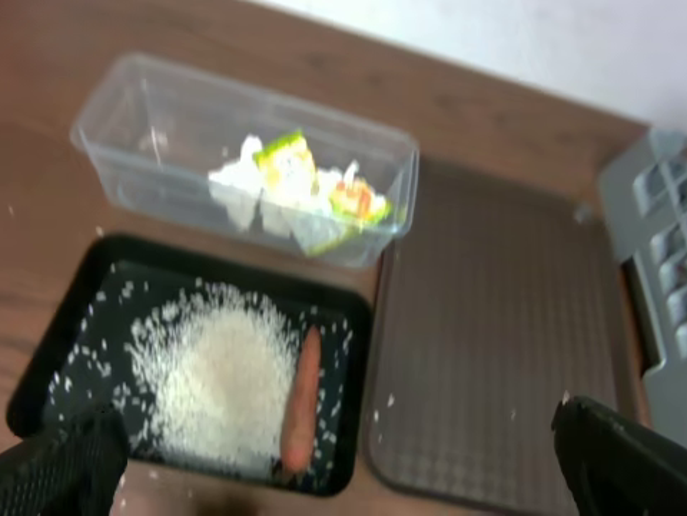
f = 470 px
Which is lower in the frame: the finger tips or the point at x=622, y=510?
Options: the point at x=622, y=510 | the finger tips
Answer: the point at x=622, y=510
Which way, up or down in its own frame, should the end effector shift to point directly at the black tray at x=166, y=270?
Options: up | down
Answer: down
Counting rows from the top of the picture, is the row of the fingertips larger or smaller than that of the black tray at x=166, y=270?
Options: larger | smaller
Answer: larger
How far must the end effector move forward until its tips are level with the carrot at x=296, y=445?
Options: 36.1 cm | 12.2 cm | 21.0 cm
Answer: 21.0 cm
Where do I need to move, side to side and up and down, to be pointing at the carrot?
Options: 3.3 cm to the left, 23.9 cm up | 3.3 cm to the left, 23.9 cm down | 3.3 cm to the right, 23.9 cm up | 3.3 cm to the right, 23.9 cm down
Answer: 3.3 cm to the left, 23.9 cm down
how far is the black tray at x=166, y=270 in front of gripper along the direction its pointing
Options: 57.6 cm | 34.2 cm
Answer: 34.2 cm
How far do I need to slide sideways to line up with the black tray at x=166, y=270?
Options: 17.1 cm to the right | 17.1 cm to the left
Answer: 17.1 cm to the left
